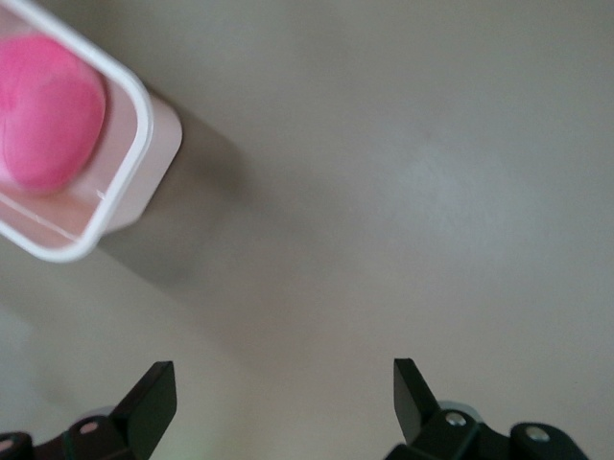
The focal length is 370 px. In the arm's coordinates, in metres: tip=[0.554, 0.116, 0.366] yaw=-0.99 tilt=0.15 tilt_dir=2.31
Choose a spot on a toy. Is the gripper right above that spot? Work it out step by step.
Toy: pixel (52, 93)
Where the gripper would land: (336, 238)
Gap right in the picture ≈ -0.316 m
Gap up in the picture ≈ 0.185 m
Picture right, in the arm's axes = (cos(yaw), sin(yaw)) = (cos(-0.99), sin(-0.99)) = (0.549, -0.836)
Picture up, in the arm's axes = (-sin(yaw), cos(yaw)) = (0.836, 0.549)
Move = gap right · picture right + gap up · picture up = -0.316 · (0.549, -0.836) + 0.185 · (0.836, 0.549) = (-0.019, 0.366) m
Goal = tip + move = (0.554, 0.116) + (-0.019, 0.366) = (0.535, 0.482) m
Distance to move = √((-0.019)² + 0.366²) = 0.366 m
Lined up (within 0.02 m)? 0.366 ≥ 0.02, so no
